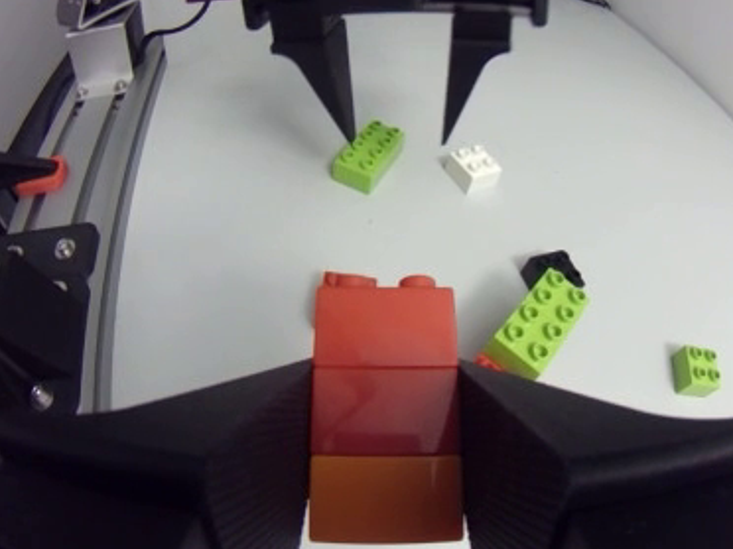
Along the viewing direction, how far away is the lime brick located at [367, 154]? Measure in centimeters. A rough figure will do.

33 centimeters

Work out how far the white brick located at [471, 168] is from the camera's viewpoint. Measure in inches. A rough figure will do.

13 inches

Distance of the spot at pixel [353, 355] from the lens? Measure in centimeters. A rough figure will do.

10 centimeters

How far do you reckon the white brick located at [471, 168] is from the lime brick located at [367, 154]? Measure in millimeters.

80 millimeters

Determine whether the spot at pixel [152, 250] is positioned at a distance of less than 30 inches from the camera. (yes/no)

yes

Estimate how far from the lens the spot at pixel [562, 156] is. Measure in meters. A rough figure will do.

0.39 meters

